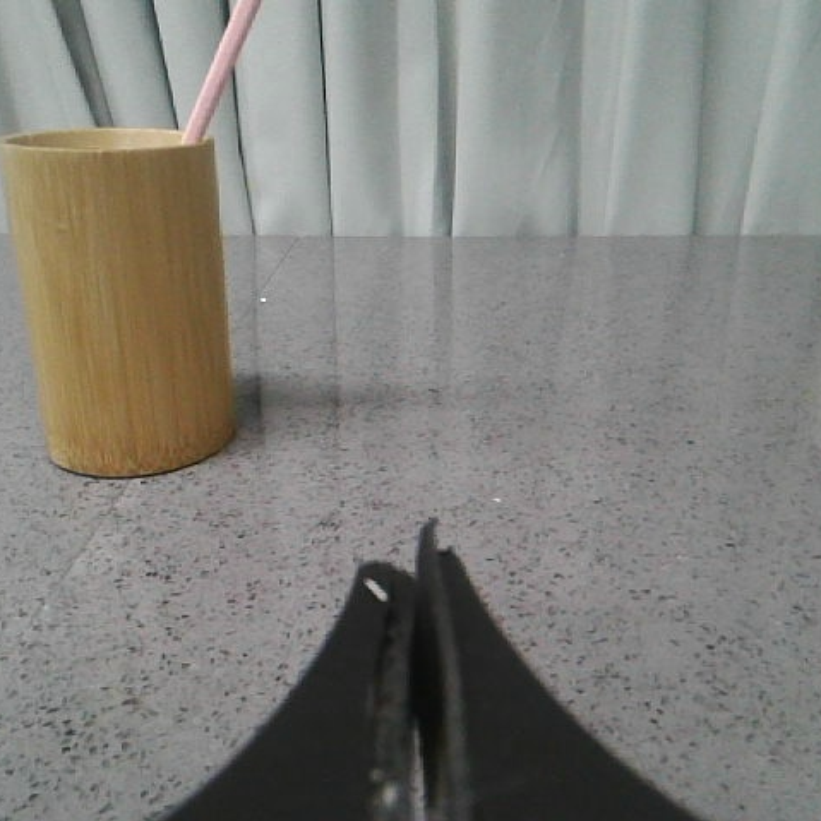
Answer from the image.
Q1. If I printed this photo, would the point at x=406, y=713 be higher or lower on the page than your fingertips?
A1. Lower.

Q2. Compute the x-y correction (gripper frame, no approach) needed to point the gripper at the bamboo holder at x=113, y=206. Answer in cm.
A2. Left by 10.6cm / up by 2.6cm.

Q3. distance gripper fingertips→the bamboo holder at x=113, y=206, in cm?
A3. 23.6cm.

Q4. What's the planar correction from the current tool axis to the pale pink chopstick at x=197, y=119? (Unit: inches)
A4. Left by 3.2in / up by 2.2in.

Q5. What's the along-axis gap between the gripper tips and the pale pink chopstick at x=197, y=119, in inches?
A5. 9.5in.

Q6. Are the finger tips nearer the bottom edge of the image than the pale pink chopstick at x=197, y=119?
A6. Yes.

